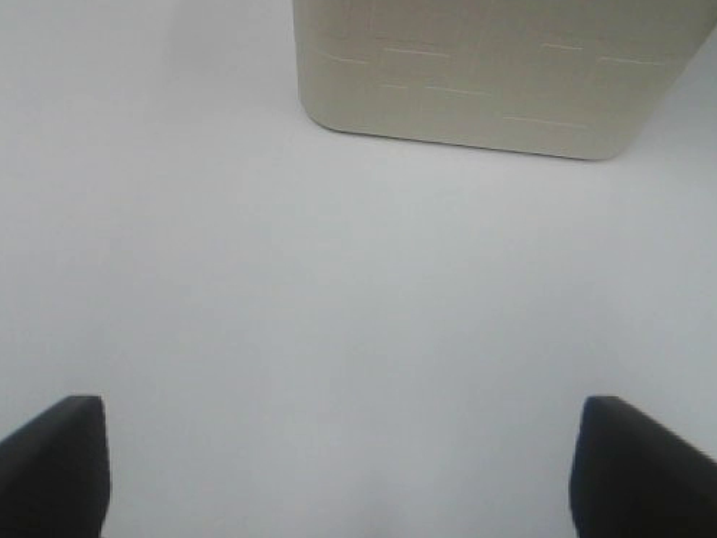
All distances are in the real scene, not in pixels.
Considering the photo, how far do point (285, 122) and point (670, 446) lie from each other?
16.08 inches

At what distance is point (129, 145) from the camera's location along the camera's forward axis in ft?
1.506

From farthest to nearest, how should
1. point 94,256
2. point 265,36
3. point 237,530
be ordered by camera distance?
point 265,36 > point 94,256 > point 237,530

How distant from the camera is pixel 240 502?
334mm

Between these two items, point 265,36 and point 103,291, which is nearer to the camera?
point 103,291

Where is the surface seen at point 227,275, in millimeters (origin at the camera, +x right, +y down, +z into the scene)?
(-74, 4, 406)

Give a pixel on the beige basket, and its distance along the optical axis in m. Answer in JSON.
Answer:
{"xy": [515, 39], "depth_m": 0.382}

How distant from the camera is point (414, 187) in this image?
17.75 inches

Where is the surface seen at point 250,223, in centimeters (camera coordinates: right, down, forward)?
(-6.4, -2.7, 42.8)

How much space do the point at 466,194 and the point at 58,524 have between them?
0.375m

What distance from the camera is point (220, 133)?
0.470 meters

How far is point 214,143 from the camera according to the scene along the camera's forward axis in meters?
0.465

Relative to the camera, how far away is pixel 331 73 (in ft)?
1.380

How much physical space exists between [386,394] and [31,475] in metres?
0.285

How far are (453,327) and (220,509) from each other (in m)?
0.152

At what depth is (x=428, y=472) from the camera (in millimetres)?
346

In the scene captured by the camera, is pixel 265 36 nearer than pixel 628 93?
No

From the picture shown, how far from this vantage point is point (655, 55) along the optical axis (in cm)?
38.1
